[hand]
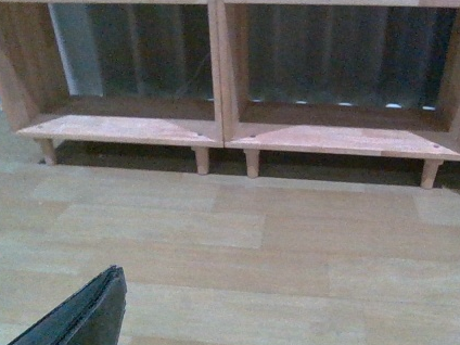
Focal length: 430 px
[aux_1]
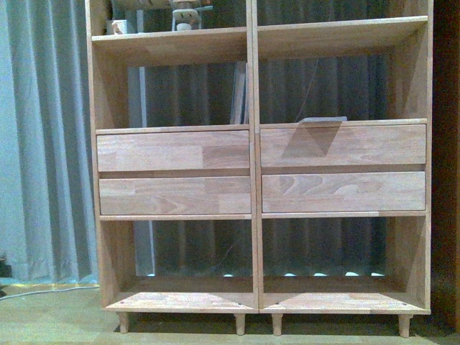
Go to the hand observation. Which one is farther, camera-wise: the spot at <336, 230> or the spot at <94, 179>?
It would be the spot at <94, 179>.

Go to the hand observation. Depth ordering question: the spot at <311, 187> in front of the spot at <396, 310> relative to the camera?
no

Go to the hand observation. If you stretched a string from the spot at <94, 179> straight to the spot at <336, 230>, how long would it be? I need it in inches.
Just about 26.5 inches.

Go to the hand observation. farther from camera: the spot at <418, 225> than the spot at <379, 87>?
no

